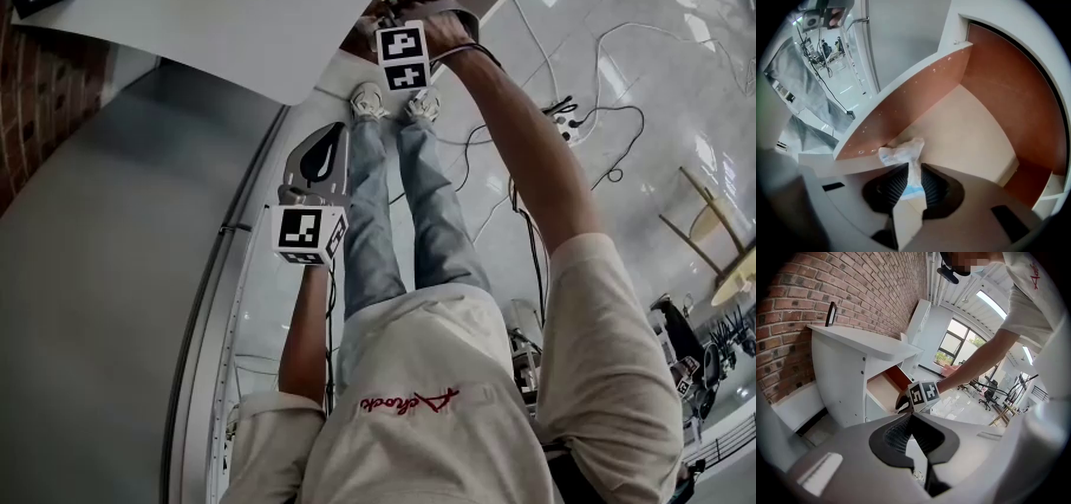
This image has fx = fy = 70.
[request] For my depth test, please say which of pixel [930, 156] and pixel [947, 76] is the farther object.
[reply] I think pixel [930, 156].
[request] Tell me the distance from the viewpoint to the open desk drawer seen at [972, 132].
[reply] I'd say 12.7 centimeters.
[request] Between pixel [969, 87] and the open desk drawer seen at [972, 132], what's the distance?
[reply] Roughly 10.2 centimeters in a straight line.
